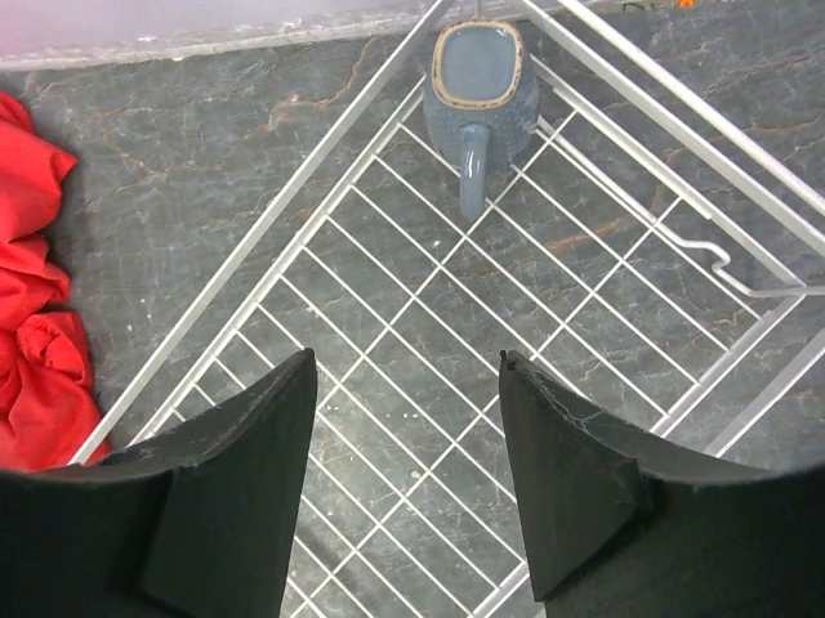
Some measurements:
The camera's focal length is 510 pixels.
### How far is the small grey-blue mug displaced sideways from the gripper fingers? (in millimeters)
36 right

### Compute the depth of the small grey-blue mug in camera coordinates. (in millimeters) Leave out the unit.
238

